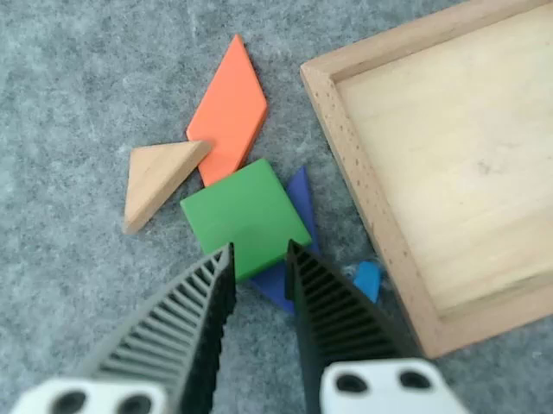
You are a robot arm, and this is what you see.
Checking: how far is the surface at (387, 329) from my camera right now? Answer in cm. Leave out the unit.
8.9
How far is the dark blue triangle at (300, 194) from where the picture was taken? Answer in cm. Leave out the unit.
14.7
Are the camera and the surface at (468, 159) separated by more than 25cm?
No.
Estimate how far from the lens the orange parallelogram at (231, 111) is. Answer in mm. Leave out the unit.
157
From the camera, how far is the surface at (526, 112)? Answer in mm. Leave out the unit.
156
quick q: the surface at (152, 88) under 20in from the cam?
Yes.
